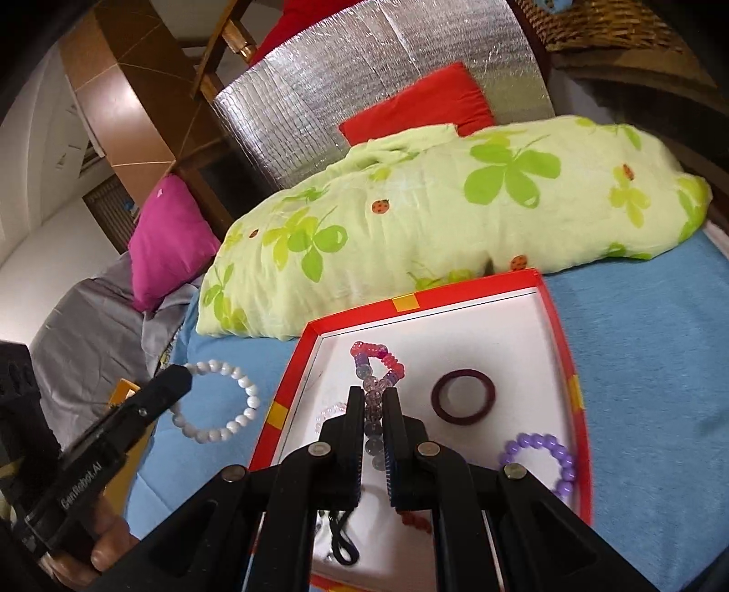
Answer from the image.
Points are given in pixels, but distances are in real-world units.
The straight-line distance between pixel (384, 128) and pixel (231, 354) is 0.669m.
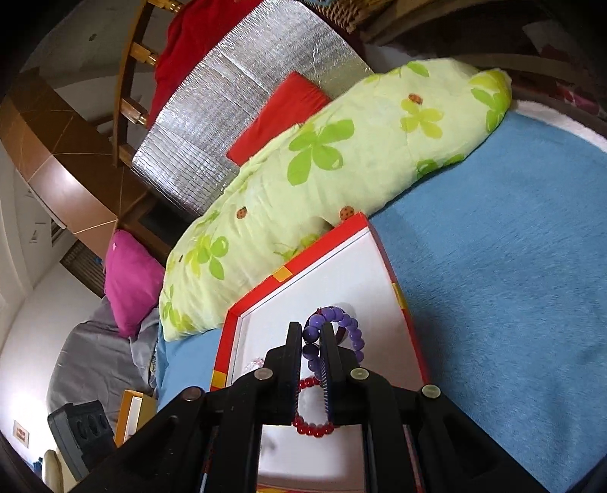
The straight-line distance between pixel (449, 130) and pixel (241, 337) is 0.406m.
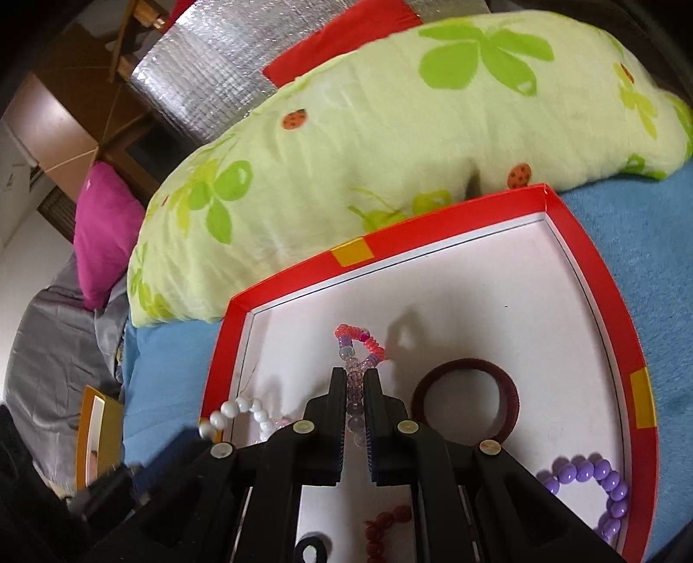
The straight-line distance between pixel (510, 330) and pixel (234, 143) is 0.236m.
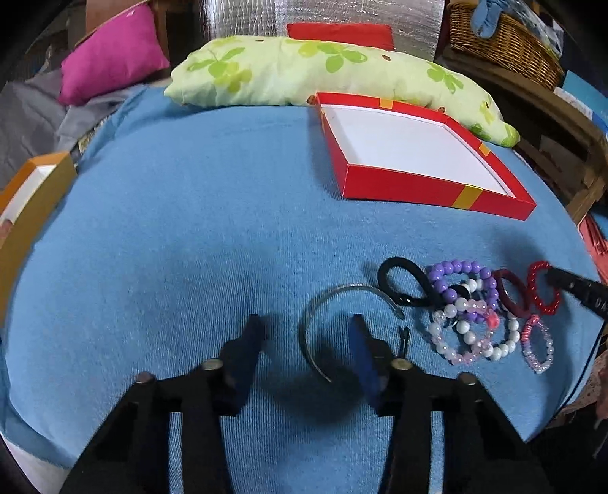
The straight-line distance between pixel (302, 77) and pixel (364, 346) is 0.405m.
